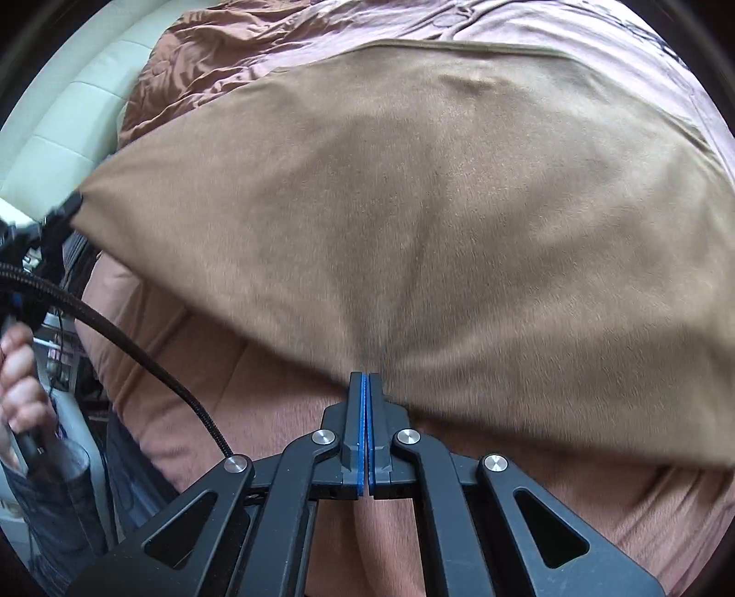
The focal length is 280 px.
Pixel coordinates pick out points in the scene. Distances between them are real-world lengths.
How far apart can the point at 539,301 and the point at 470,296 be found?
0.031 meters

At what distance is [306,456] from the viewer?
0.073 m

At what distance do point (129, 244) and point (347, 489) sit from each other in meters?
0.183

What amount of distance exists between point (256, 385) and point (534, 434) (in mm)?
125

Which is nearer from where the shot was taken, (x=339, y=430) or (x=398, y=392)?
(x=339, y=430)

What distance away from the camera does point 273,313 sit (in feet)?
0.429

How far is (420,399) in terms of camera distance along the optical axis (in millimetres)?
112

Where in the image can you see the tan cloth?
(414, 207)

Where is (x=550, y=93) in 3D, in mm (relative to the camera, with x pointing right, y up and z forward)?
(120, 139, 120)

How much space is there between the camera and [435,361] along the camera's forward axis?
11.3 cm

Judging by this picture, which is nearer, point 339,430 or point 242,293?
point 339,430

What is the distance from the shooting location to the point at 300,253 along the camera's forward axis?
0.141 m

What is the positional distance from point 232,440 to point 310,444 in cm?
6.4

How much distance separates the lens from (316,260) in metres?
0.139

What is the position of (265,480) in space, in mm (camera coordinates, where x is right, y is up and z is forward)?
(-26, -46, 65)

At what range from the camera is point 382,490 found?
68 millimetres

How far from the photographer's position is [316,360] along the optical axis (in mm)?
121
